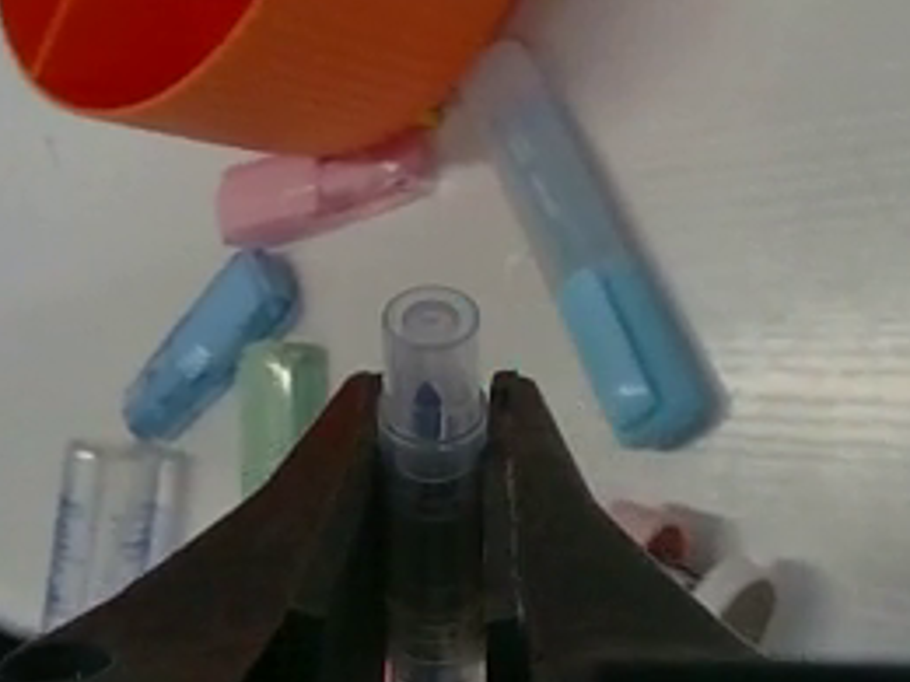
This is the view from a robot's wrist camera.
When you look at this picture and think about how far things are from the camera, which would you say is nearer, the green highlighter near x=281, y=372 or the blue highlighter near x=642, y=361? The blue highlighter is closer.
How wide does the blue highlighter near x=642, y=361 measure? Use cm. Maybe 2.4 cm.
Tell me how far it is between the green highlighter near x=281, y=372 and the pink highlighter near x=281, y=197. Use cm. The distance is about 5.4 cm.
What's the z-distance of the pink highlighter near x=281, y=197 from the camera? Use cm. It's about 42.4 cm away.
